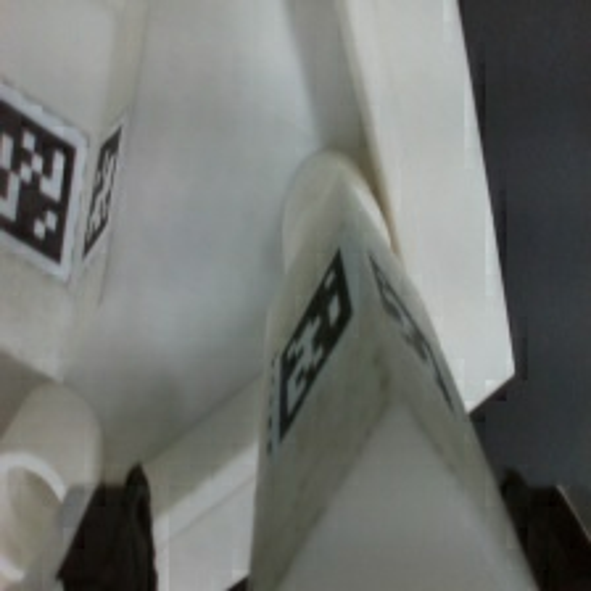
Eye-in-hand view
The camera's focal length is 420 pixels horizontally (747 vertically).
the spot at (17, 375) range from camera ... 152 millimeters
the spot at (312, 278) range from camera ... 100 millimeters
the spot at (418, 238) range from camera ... 123 millimeters
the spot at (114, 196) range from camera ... 138 millimeters
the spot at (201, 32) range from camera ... 131 millimeters
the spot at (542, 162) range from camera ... 150 millimeters
